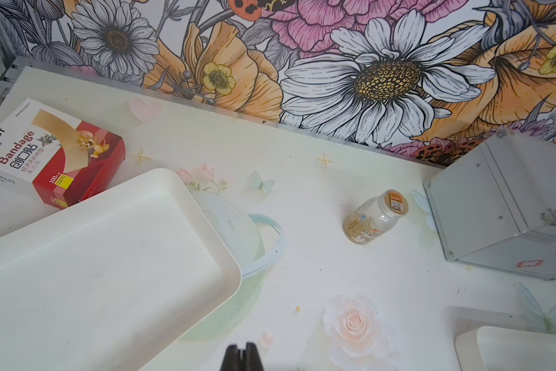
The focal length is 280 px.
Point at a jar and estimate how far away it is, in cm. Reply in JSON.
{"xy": [374, 218], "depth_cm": 40.9}
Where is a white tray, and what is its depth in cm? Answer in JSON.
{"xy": [53, 309], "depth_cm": 30.2}
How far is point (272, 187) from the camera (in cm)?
46.6
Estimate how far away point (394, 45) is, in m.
0.429
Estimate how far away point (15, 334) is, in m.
0.284
